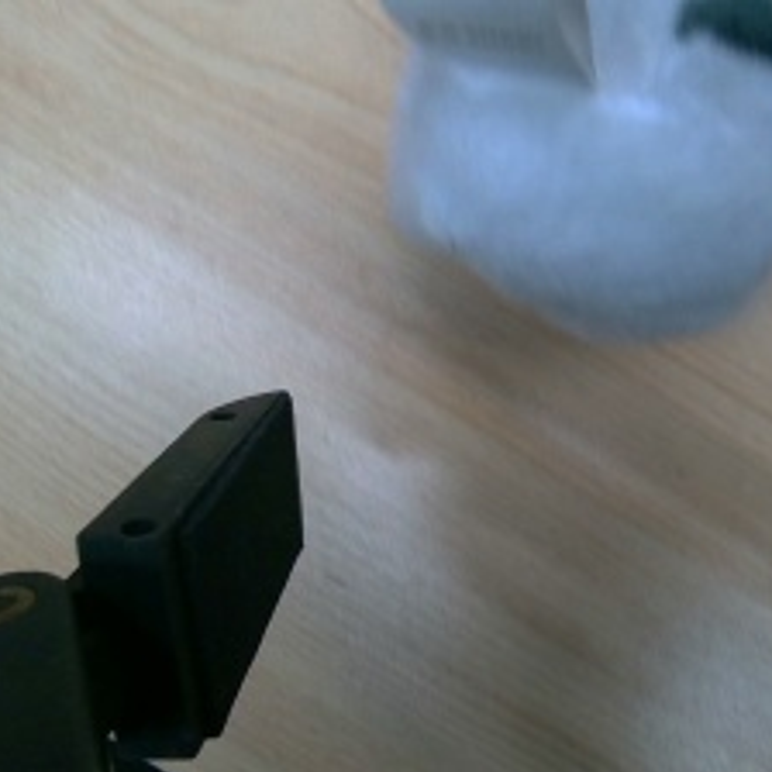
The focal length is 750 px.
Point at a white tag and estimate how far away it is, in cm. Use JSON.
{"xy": [501, 39], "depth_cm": 6.5}
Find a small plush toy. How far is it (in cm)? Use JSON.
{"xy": [611, 184], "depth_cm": 7.3}
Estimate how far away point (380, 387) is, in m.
0.130
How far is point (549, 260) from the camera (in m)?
0.080
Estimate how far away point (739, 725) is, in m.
0.133
